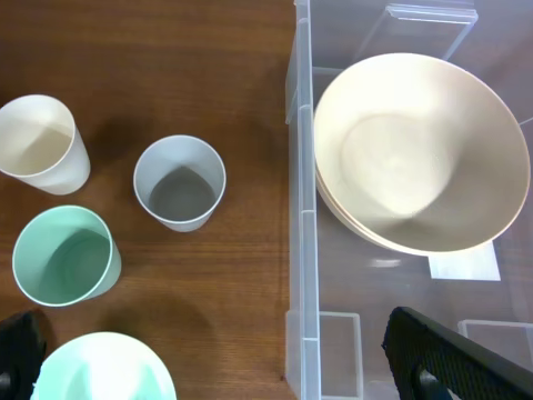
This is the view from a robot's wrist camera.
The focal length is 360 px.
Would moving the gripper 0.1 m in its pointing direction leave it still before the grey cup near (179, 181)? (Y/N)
Y.
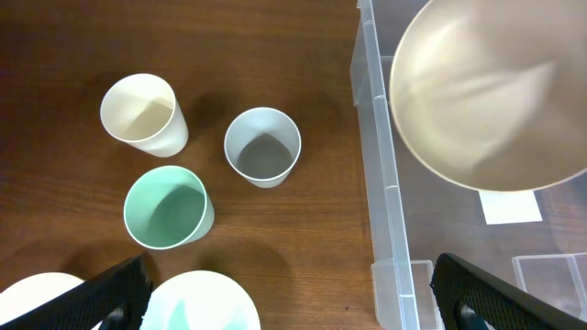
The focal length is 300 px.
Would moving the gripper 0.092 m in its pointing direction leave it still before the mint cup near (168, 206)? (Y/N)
Y.
